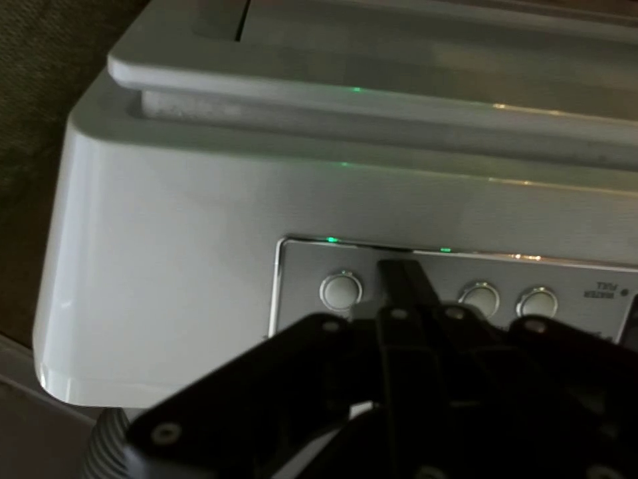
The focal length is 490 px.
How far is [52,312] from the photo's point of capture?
17.0 centimetres

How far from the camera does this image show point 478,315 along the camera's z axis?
5.10 inches

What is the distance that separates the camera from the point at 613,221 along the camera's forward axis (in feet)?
0.557

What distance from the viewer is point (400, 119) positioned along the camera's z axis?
164 mm

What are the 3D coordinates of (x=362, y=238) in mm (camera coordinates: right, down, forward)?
(15, 0, 164)

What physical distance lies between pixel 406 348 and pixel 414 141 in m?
0.085

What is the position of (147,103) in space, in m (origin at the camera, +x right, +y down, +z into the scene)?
(-0.058, -0.046, 0.163)

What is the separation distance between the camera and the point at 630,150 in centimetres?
17.6

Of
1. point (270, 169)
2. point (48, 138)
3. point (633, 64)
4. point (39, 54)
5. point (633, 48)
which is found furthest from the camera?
point (48, 138)

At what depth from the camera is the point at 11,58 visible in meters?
0.272

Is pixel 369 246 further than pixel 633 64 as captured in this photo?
No

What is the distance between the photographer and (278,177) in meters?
0.155

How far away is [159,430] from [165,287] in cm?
8.7

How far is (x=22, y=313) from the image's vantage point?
1.196 metres

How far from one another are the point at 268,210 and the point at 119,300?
61 mm

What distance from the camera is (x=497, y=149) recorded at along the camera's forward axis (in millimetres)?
171

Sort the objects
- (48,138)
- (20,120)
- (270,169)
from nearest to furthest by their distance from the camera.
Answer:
(270,169), (20,120), (48,138)

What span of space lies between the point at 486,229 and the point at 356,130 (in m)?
0.055

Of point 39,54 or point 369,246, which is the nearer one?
point 369,246

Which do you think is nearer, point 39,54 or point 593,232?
point 593,232

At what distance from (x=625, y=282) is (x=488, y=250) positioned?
5.3 centimetres

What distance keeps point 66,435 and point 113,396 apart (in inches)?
48.43

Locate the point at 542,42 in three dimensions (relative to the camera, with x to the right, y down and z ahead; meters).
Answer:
(0.110, -0.097, 0.243)
